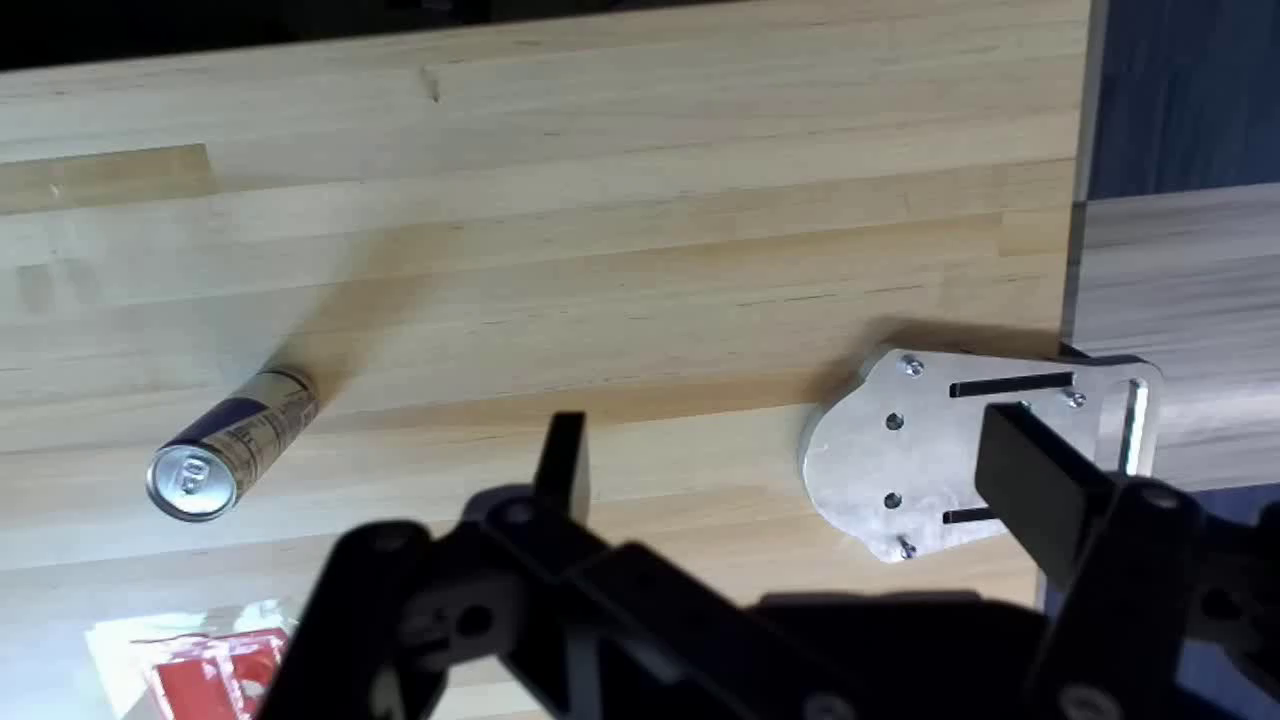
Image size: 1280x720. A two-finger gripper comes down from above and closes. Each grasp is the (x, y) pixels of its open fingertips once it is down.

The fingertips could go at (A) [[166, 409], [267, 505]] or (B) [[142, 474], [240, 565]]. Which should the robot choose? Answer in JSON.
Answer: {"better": "A", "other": "slips"}

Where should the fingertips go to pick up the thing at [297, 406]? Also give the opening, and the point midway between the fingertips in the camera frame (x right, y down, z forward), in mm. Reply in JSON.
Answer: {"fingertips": [[167, 419], [264, 498]], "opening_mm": 74, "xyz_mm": [-266, 67, 452]}

